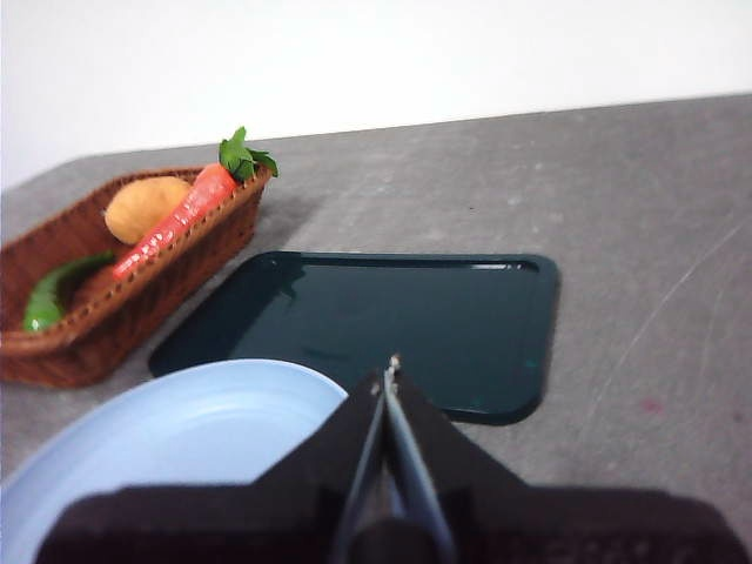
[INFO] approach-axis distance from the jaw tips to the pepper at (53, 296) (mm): 286
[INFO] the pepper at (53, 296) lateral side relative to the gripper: left
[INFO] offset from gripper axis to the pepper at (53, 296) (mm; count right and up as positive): [-264, -93]
